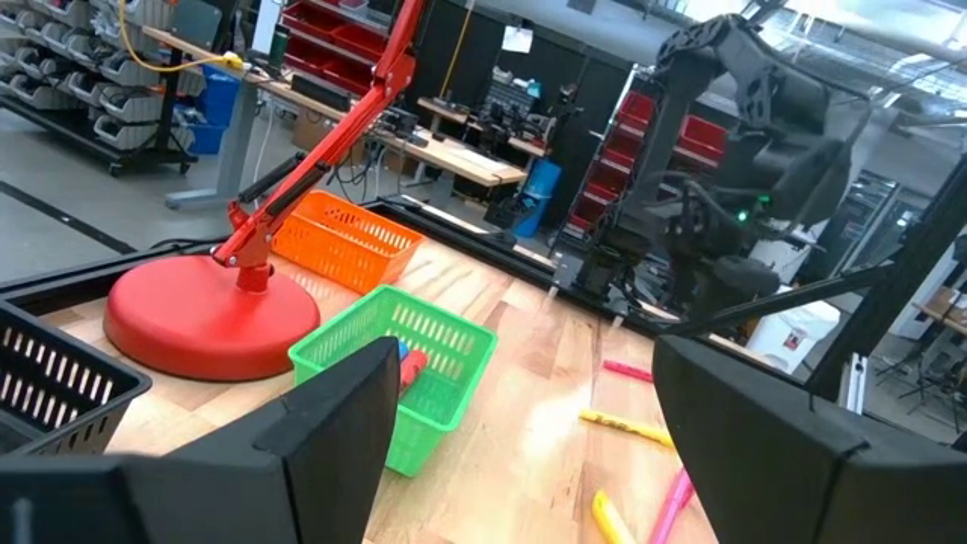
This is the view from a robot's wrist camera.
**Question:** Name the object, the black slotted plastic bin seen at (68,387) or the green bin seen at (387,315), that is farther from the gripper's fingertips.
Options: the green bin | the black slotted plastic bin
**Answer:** the green bin

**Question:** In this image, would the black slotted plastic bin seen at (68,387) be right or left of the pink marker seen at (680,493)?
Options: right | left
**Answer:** left

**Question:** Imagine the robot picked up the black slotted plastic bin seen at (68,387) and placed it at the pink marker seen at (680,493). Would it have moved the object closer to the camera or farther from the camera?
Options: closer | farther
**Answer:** farther

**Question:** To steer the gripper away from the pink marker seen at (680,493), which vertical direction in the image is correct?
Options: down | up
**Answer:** up

